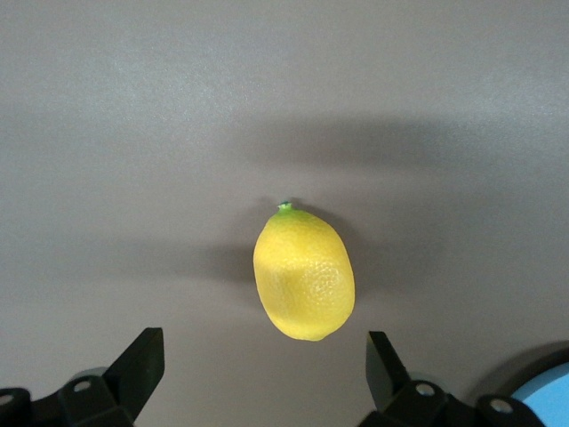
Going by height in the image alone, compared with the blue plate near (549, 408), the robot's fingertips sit higher.
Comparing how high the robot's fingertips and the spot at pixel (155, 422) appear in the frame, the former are higher.
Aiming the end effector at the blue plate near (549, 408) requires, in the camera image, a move down.
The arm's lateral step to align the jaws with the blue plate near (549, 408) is 23.0 centimetres right.
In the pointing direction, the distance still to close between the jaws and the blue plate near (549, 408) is 11.5 centimetres.
